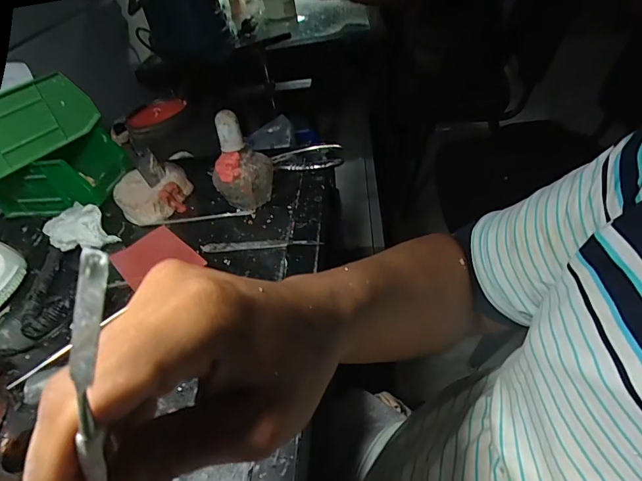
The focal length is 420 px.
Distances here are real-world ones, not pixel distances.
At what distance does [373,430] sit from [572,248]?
1.002ft

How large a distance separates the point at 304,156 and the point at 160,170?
0.643 ft

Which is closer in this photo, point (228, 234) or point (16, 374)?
point (16, 374)

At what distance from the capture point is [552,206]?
31.8 cm

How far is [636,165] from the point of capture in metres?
0.271

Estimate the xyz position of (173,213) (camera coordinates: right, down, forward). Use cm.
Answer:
(-19.2, -3.5, 54.3)

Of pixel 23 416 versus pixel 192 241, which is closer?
pixel 23 416

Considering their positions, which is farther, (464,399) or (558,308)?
(464,399)

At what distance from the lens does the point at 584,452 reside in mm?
219

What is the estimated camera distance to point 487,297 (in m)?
0.352

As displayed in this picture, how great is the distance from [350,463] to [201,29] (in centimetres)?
94.1

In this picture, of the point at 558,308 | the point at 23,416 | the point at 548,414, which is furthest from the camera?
the point at 23,416

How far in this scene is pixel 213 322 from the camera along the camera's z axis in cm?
13.8

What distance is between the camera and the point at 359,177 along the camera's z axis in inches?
32.19

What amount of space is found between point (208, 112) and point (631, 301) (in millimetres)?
1118

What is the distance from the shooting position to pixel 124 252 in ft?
1.611

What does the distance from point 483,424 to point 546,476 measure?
7.2 centimetres

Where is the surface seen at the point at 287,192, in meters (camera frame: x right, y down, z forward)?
(-0.044, -0.063, 0.542)

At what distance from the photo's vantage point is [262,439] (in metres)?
0.152

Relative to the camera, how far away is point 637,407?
0.192 metres

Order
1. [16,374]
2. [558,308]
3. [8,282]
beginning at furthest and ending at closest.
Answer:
[8,282] > [16,374] > [558,308]

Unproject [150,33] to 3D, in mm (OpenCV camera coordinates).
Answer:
(-417, -505, 1017)

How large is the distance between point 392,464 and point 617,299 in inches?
8.07
